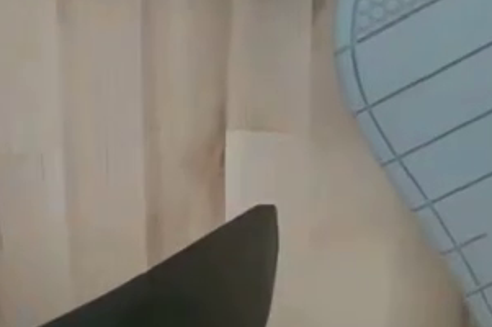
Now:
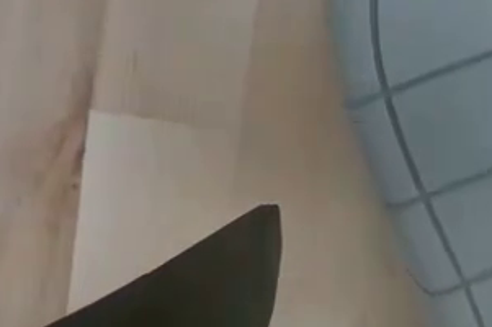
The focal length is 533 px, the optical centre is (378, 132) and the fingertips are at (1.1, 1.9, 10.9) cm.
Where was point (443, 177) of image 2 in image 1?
[405, 146]
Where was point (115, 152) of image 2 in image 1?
[242, 153]
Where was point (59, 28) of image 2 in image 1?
[203, 85]
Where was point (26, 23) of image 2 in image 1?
[186, 84]
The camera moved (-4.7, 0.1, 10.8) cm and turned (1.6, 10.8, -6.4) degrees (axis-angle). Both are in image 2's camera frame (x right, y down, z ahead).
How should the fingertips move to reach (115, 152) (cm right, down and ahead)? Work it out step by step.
In image 1: (242, 153)
Lens distortion: small
Without the rotation = (242, 153) rotated by (-1.6, -10.8, 6.4) degrees = (126, 148)
Disparity in x = 126 - 115 = 11 px
Pixels from centre = 126 - 378 = -252 px
Depth = (focal length * move right - pixels from centre * move ahead) / disparity = (533 * (-4.7) - (-252) * 10.8) / 11 = (-2505.1 - (-2721.6)) / 11 = 216.5 / 11 = 19.7 cm
Right of the camera = (x - centre x) * depth / focal length = (115 - 378) * 19.7 / 533 = -9.7 cm
Down from the camera = (y - centre y) * depth / focal length = (152 - 132) * 19.7 / 533 = 0.7 cm
From the fingertips = (right, down, depth) - fingertips = (-9.7, 0.7, 19.7) - (1.1, 1.9, 10.9) = (-10.8, -1.2, 8.8) cm
Is that point where the fingertips would close? no
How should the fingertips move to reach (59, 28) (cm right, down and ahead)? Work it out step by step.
In image 1: (203, 85)
Lens distortion: small
Without the rotation = (203, 85) rotated by (-1.6, -10.8, 6.4) degrees = (90, 70)
Disparity in y = 70 - 28 = 42 px
Pixels from centre = 70 - 132 = -62 px
Depth = (focal length * move down - pixels from centre * move ahead) / disparity = (533 * 0.1 - (-62) * 10.8) / 42 = (53.3 - (-669.6)) / 42 = 722.9 / 42 = 17.2 cm
Right of the camera = (x - centre x) * depth / focal length = (59 - 378) * 17.2 / 533 = -10.3 cm
Down from the camera = (y - centre y) * depth / focal length = (28 - 132) * 17.2 / 533 = -3.4 cm
From the fingertips = (right, down, depth) - fingertips = (-10.3, -3.4, 17.2) - (1.1, 1.9, 10.9) = (-11.4, -5.3, 6.3) cm
Is that point where the fingertips would close? no
